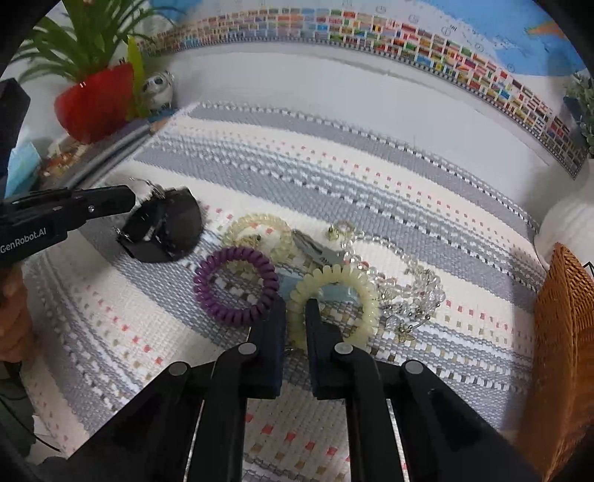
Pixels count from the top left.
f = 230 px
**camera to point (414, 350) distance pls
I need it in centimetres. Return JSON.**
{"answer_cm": 13}

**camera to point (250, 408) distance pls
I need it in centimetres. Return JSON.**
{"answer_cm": 10}

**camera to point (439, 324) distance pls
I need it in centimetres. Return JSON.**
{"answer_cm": 14}

